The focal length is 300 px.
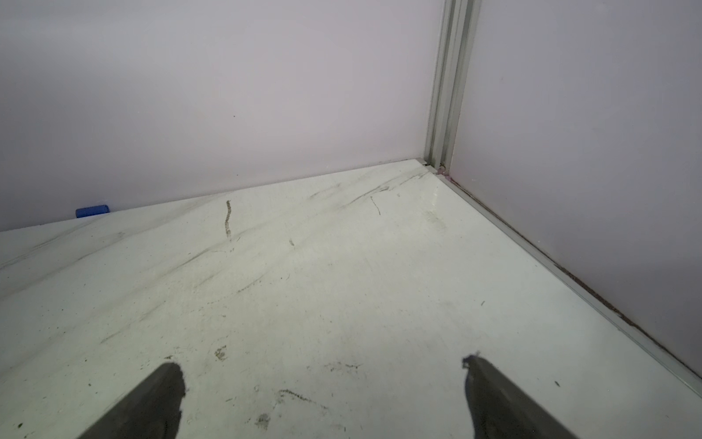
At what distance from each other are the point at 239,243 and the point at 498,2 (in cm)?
39.0

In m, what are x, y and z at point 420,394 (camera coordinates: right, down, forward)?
(0.042, 0.102, 0.197)

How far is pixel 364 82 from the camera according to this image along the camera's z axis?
0.408 metres

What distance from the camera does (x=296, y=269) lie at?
276mm

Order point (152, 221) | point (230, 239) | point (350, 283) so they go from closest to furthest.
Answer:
point (350, 283) → point (230, 239) → point (152, 221)

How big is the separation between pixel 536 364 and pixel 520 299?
0.174 ft

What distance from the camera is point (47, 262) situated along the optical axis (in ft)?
0.888

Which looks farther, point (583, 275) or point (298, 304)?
point (583, 275)

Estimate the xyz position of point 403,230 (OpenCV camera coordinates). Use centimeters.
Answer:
(5.3, 1.0, 32.6)

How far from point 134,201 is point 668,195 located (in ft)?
1.830

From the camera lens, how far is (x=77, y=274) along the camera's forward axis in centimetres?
26.0

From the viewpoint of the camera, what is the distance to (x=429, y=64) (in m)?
0.429

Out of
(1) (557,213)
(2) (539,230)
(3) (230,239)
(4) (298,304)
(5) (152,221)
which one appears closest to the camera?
(4) (298,304)

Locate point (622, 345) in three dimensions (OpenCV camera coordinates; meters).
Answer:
(0.186, 0.081, 0.232)

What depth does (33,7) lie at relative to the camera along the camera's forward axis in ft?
0.812

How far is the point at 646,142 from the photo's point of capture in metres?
0.264

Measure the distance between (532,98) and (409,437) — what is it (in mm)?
335

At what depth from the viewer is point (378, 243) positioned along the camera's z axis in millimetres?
308

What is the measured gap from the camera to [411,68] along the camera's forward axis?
16.63 inches

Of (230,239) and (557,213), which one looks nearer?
(230,239)

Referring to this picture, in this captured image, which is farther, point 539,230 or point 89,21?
point 539,230

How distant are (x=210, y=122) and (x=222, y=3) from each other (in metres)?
0.128

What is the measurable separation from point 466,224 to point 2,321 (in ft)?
1.420
